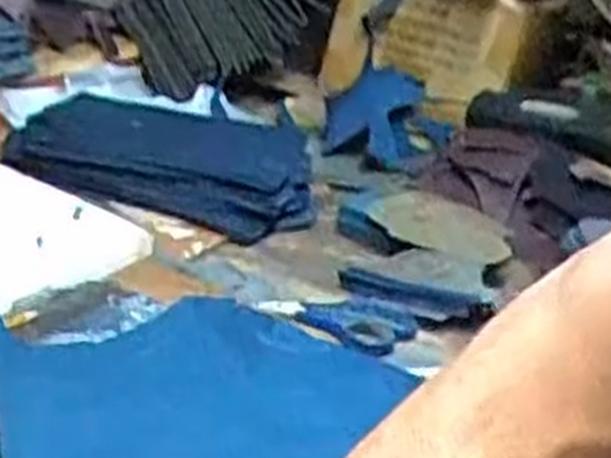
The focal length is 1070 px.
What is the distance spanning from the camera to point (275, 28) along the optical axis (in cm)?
132.2

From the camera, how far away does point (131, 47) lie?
129.0cm

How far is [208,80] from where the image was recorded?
131.3cm

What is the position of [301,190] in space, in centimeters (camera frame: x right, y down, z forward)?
(-0.4, -3.7, 105.5)

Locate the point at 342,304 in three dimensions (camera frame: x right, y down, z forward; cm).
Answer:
(3.0, 6.2, 88.3)

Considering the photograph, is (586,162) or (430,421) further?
(586,162)

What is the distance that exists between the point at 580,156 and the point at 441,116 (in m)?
0.189

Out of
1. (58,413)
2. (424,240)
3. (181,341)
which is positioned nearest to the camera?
(58,413)

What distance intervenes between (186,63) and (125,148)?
29.5cm

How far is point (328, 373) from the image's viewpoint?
0.748 metres

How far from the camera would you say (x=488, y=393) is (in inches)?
13.43

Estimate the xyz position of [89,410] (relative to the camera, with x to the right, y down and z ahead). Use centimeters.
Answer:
(-13.5, 11.3, 65.6)

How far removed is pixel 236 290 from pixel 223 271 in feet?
0.148

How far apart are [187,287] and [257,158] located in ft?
0.738

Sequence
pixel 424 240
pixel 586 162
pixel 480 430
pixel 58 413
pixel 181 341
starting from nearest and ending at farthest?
1. pixel 480 430
2. pixel 58 413
3. pixel 181 341
4. pixel 424 240
5. pixel 586 162

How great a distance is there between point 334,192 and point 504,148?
199mm

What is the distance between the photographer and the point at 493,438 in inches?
13.04

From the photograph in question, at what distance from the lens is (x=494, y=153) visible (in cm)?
120.6

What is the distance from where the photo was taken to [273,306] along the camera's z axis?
0.868 metres

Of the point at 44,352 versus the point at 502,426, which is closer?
the point at 502,426

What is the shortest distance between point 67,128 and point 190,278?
25.6 centimetres

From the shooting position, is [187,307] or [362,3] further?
[362,3]

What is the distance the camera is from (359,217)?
1090 millimetres
